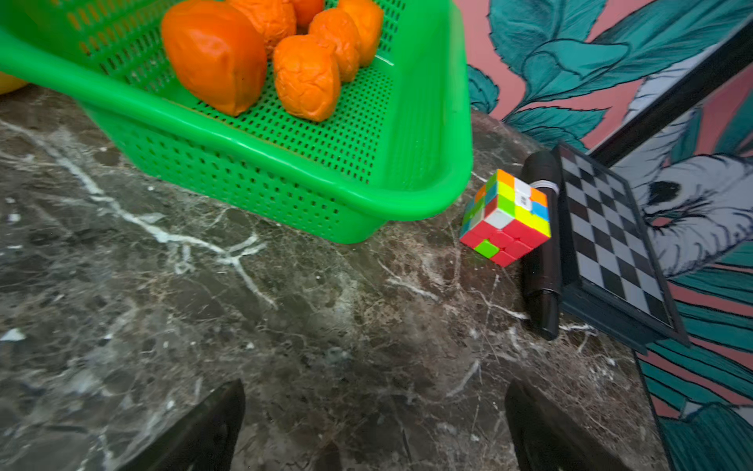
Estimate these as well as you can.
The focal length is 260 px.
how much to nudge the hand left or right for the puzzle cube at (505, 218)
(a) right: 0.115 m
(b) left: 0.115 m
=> a
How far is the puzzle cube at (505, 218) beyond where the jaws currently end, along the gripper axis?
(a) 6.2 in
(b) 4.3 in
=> a
